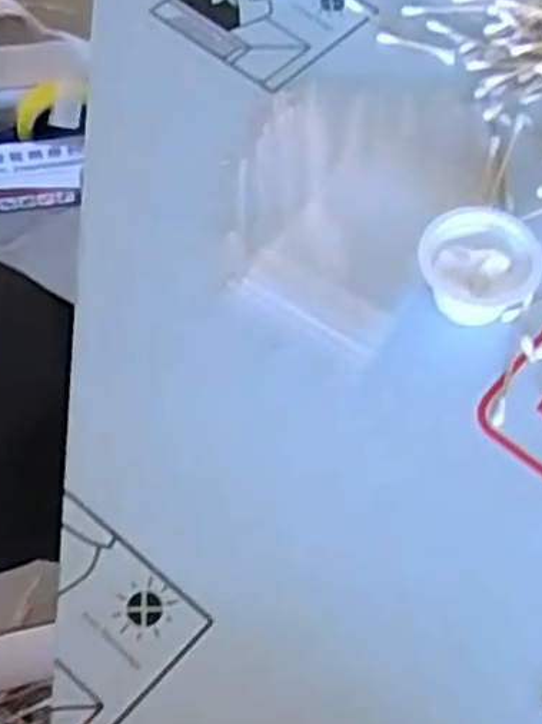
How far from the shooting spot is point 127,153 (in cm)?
48.0

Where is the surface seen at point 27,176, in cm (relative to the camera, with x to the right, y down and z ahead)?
(-25.2, -19.2, 100.4)

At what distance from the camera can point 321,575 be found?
377 millimetres

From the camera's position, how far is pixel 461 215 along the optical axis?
0.423 meters

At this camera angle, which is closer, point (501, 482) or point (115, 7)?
point (501, 482)

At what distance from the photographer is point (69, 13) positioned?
3.978 ft

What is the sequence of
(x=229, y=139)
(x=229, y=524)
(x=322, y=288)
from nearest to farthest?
(x=229, y=524)
(x=322, y=288)
(x=229, y=139)

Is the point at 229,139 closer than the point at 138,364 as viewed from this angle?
No

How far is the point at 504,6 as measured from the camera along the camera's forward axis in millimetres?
508

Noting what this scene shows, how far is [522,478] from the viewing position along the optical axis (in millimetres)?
389

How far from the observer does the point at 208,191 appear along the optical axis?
0.459 metres

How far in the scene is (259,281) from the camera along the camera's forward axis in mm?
434

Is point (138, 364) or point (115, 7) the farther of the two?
point (115, 7)

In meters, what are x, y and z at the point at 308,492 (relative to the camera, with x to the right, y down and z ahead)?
(0.016, 0.055, 0.392)

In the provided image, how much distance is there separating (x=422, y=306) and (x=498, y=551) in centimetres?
11.8

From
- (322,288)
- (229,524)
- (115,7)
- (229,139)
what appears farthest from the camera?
(115,7)

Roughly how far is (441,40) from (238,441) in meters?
0.262

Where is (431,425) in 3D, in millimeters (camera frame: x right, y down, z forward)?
(70, 28, 402)

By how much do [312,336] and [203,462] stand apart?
75 millimetres

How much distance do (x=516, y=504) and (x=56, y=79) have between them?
752mm

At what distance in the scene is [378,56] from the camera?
50.9 cm

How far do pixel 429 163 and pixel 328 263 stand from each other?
0.270ft
